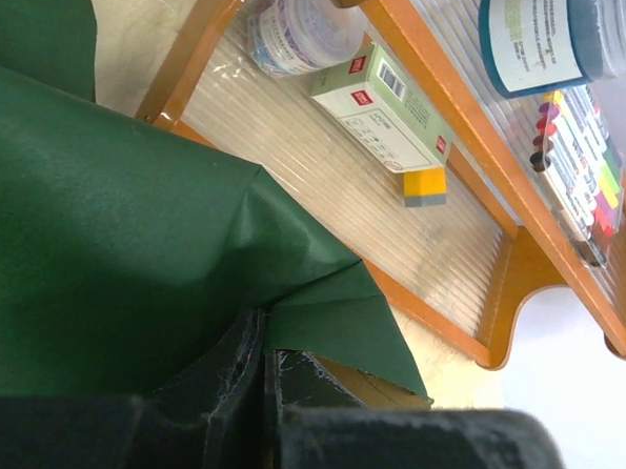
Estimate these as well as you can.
- camera-nearest of point (214, 209) and point (409, 7): Point (214, 209)
- distance from camera to point (117, 206): 13.3 cm
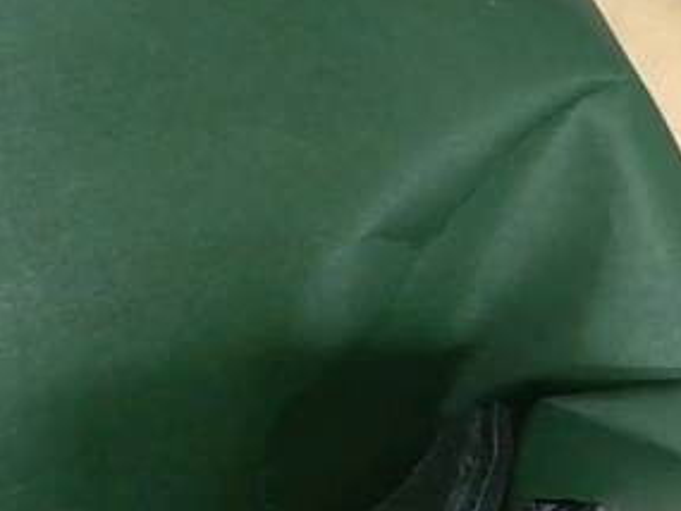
- distance from camera to point (632, 340): 14.4 cm
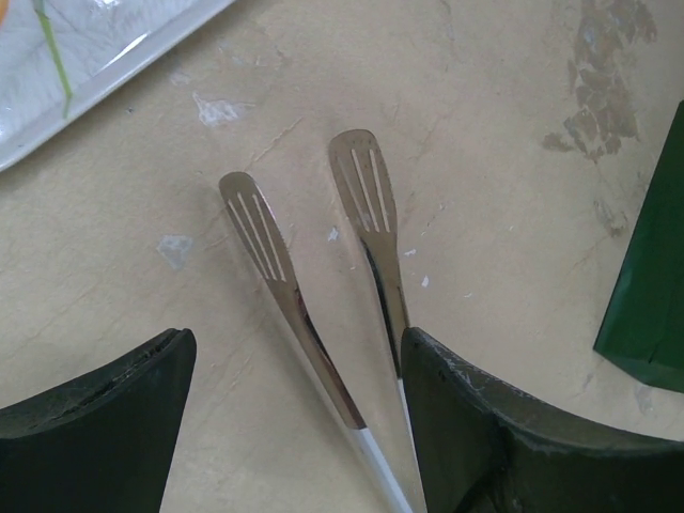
- distance from camera to point (358, 249): 26.6 cm
